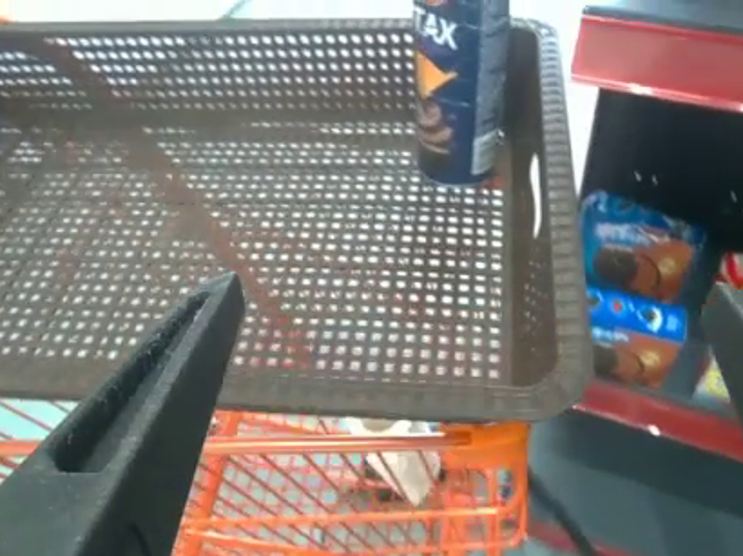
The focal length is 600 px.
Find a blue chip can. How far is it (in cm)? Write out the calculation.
Position in the image: (459, 91)
Endpoints: (417, 92), (502, 92)
Apparent size = 502 - 417 = 85 px
True size: about 5.6 cm
Distance from the camera = focal length * true size / apparent size = 600 * 5.6 / 85 = 39.5 cm
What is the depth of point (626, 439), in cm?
103.3
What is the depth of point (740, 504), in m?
0.952
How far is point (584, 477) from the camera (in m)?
1.005
